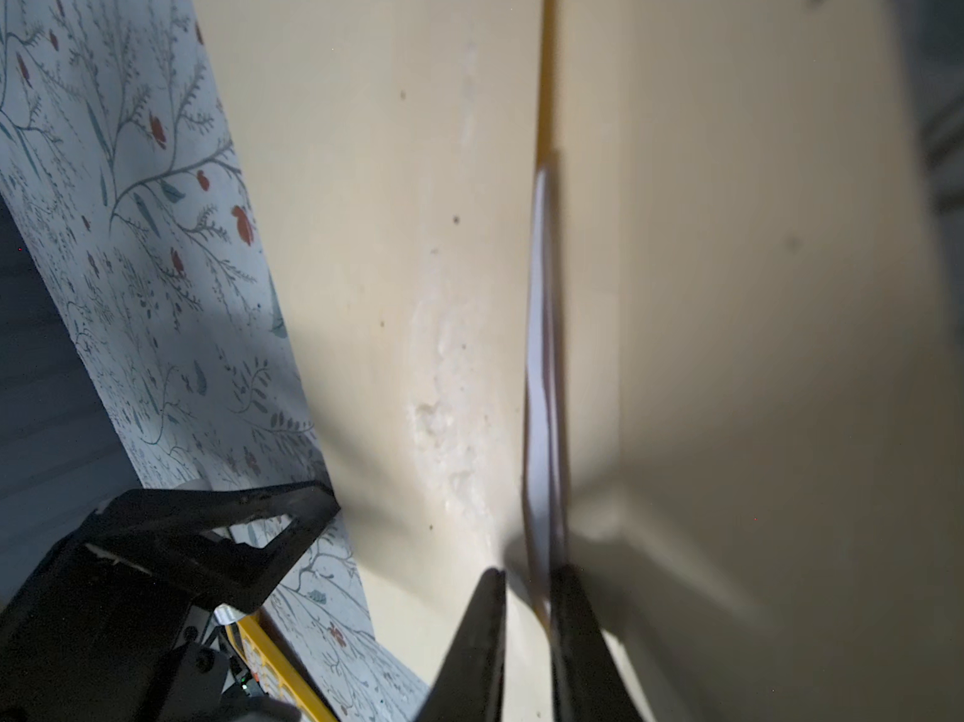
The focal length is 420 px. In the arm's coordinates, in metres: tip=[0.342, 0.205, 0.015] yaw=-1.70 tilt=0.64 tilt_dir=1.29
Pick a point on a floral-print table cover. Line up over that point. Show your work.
Floral-print table cover: pixel (80, 75)
Where the gripper would land: (535, 579)
Error right in the image ≈ -0.231 m
Error up in the image ≈ 0.118 m
Image right, in the arm's axes = (cos(yaw), sin(yaw)) = (cos(-1.70), sin(-1.70)) = (-0.129, -0.992)
Image up, in the arm's axes = (-sin(yaw), cos(yaw)) = (0.992, -0.129)
Move = error right × image right + error up × image up = -0.231 × (-0.129, -0.992) + 0.118 × (0.992, -0.129) = (0.147, 0.214) m
New position = tip + move = (0.342, 0.205) + (0.147, 0.214) = (0.489, 0.419) m
Distance to move = √(0.147² + 0.214²) = 0.260 m
Already lined up (within 0.02 m)? 0.260 ≥ 0.02, so no
